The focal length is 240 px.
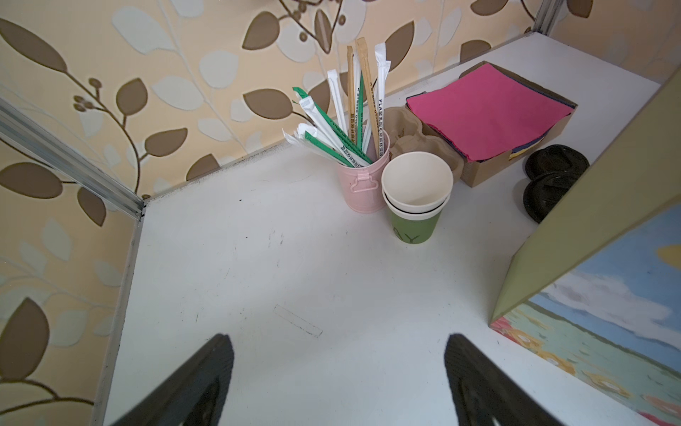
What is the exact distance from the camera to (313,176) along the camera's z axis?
0.53m

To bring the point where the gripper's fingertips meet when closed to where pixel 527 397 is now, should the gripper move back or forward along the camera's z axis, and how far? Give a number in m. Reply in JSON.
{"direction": "back", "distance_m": 0.031}

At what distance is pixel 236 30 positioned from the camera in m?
0.46

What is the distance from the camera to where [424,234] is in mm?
352

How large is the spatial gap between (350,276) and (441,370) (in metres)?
0.17

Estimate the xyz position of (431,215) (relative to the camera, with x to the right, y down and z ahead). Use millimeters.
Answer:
(117, 3, 303)

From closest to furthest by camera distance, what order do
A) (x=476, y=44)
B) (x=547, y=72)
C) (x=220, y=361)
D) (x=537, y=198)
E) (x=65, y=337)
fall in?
1. (x=220, y=361)
2. (x=537, y=198)
3. (x=65, y=337)
4. (x=547, y=72)
5. (x=476, y=44)

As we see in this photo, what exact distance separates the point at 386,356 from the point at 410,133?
0.37 metres

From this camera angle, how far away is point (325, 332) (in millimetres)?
351

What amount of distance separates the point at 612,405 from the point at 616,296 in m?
0.21

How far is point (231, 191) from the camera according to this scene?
1.827 feet

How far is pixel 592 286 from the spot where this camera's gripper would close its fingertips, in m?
0.18

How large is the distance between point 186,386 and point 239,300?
0.38m

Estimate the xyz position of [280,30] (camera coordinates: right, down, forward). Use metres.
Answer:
(-0.120, -0.344, 0.479)

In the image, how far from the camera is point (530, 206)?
369 mm

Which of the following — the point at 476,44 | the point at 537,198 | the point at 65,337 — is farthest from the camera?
the point at 476,44

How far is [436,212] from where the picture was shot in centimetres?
30.2

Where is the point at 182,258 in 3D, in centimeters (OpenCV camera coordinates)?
(-32.1, 8.7, 48.4)

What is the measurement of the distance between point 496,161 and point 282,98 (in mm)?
473

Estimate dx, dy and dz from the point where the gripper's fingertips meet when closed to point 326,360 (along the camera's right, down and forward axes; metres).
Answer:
(-0.019, 0.141, 0.238)

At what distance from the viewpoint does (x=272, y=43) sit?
0.49 meters

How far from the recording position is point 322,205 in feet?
1.56

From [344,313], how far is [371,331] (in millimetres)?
46

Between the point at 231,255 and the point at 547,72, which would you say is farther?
the point at 547,72

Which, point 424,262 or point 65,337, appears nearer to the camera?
point 424,262

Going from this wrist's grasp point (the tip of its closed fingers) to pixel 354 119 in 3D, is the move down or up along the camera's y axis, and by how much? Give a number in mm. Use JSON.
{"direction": "up", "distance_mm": 191}
